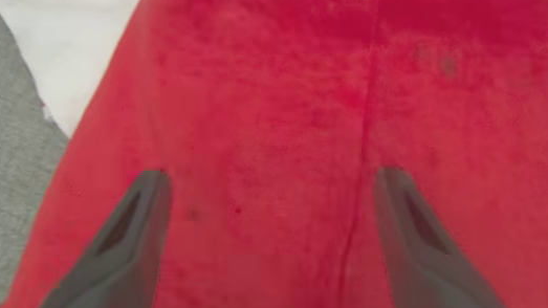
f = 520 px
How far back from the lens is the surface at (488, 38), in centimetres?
14.9 centimetres.

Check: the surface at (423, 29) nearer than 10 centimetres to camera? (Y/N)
N.

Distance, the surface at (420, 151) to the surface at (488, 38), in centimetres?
4.0 centimetres.

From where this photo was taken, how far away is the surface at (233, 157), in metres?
0.143 metres.

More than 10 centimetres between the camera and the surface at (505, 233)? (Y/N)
Y.

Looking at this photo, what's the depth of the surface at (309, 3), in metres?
0.152 metres.

